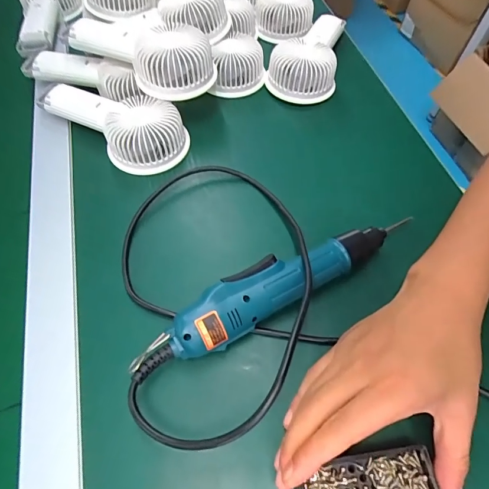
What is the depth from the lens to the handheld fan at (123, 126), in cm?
38.9
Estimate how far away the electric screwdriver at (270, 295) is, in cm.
29.8
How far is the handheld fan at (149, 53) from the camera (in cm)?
38.9
